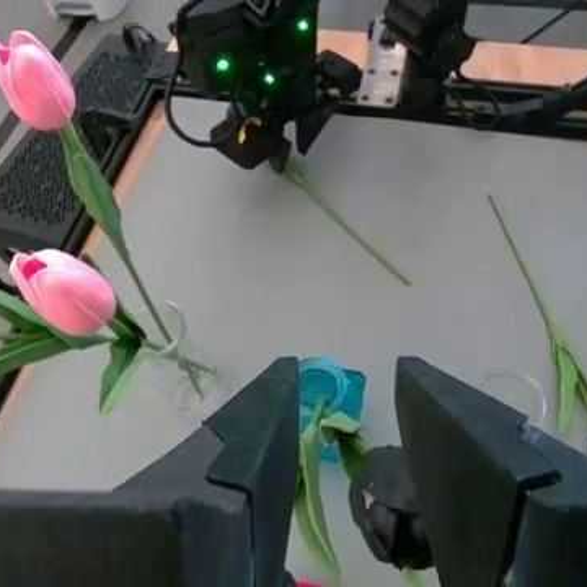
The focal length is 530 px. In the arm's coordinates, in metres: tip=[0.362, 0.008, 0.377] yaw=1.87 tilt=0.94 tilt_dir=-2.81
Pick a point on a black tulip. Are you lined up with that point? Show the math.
Black tulip: pixel (385, 509)
Where the gripper would land, going straight down: (334, 585)
Error right in the picture ≈ 0.013 m
Error up in the picture ≈ -0.009 m (as if seen from straight overhead; perspective puts the point's pixel above the landing spot)
Picture right, in the arm's axes = (cos(yaw), sin(yaw)) = (cos(1.87), sin(1.87)) = (-0.295, 0.956)
Picture up, in the arm's axes = (-sin(yaw), cos(yaw)) = (-0.956, -0.295)
Move = error right * picture right + error up * picture up = 0.013 * (-0.295, 0.956) + (-0.009) * (-0.956, -0.295) = (0.005, 0.015) m
Goal = tip + move = (0.362, 0.008) + (0.005, 0.015) = (0.367, 0.023) m
Length of the move = sqrt(0.005^2 + 0.015^2) = 0.016 m
Lined up (within 0.02 m)? 0.016 < 0.02, so yes
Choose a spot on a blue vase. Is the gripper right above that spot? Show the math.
Blue vase: pixel (323, 388)
Where the gripper would land, going straight down: (334, 585)
Error right in the picture ≈ -0.004 m
Error up in the picture ≈ 0.114 m
Picture right, in the arm's axes = (cos(yaw), sin(yaw)) = (cos(1.87), sin(1.87)) = (-0.295, 0.956)
Picture up, in the arm's axes = (-sin(yaw), cos(yaw)) = (-0.956, -0.295)
Move = error right * picture right + error up * picture up = -0.004 * (-0.295, 0.956) + 0.114 * (-0.956, -0.295) = (-0.108, -0.037) m
Goal = tip + move = (0.362, 0.008) + (-0.108, -0.037) = (0.254, -0.029) m
Length of the move = sqrt((-0.108)^2 + (-0.037)^2) = 0.114 m
Lined up (within 0.02 m)? 0.114 >= 0.02, so no
